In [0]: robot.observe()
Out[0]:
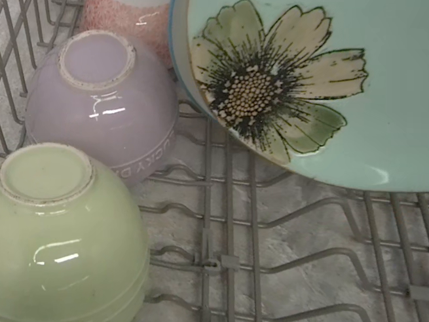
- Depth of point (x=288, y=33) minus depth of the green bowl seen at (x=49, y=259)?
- 5.2 centimetres.
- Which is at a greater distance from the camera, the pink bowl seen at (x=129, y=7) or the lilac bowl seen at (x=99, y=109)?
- The pink bowl.
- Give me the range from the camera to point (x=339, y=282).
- 30.9 centimetres.
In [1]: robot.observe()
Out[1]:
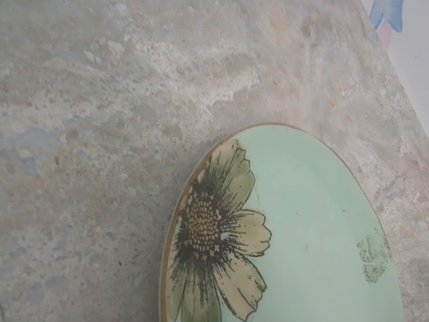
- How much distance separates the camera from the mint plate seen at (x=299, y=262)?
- 19.3 centimetres.
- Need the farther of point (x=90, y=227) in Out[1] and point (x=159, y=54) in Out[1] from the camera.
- Point (x=159, y=54) in Out[1].
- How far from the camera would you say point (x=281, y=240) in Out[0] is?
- 31.7 centimetres.
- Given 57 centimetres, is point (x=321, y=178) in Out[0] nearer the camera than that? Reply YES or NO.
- YES.
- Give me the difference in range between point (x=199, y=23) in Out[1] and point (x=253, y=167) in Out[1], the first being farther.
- 3.4 centimetres.
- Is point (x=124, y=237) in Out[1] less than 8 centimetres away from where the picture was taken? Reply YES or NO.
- NO.
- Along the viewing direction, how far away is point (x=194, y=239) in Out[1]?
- 14.4 centimetres.
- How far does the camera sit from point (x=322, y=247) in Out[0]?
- 32.0 centimetres.
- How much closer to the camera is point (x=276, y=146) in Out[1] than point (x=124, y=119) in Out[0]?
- 7.8 centimetres.
